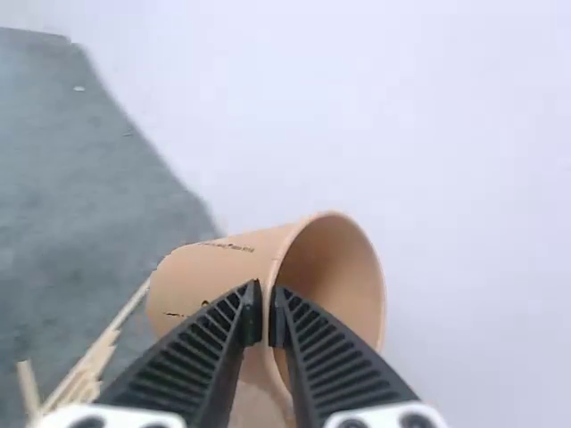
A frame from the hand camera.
How far off is the surface at [142, 63] from the surface at [552, 102], in millimetres?
=> 530 mm.
How far is it from the surface at [260, 95] over to the surface at [547, 36], in millimetres?
=> 311 mm.
Need depth of the surface at [142, 63] from the camera. [millimetres]
=> 601 mm.
